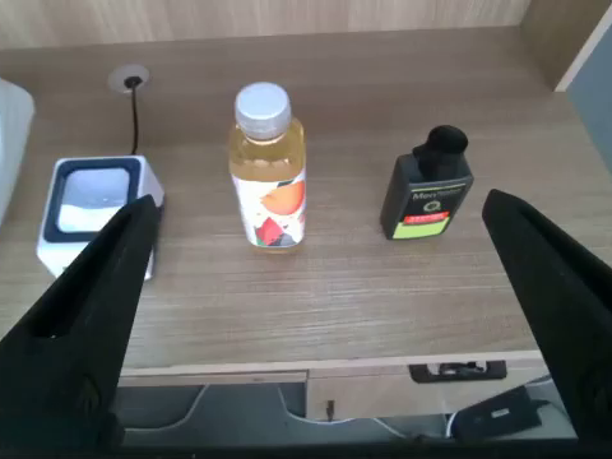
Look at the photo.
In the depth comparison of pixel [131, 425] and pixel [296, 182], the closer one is pixel [296, 182].
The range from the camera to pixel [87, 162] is 16.0 inches.
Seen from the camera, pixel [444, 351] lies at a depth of 15.7 inches.
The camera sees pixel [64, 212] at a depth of 15.0 inches.
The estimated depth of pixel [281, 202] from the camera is 14.0 inches.
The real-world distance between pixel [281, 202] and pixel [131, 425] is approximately 33.8 inches.
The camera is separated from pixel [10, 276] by 16.0 inches.
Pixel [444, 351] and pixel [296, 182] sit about 8.4 inches from each other.
